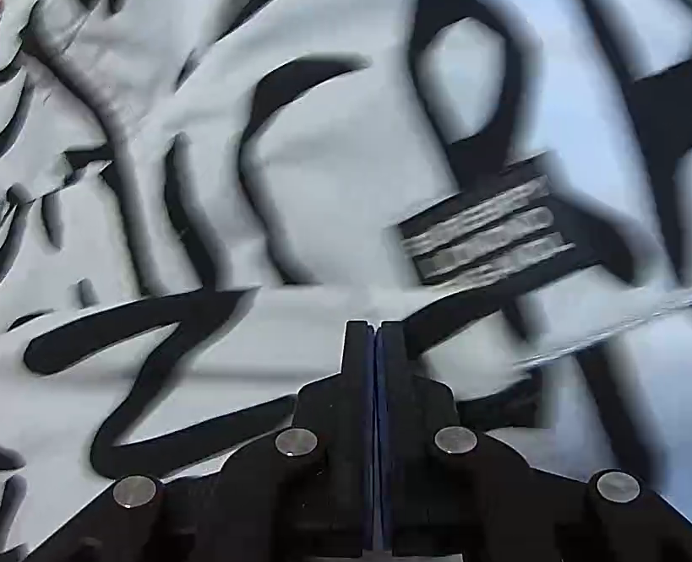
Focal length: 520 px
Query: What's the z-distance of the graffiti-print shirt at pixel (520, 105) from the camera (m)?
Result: 0.123m.
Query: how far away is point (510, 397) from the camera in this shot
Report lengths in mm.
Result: 112mm.
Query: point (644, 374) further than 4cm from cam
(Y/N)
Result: Y.
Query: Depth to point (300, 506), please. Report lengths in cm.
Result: 7.4cm.
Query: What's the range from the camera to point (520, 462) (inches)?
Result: 2.9in.
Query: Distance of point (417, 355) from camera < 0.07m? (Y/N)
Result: N.
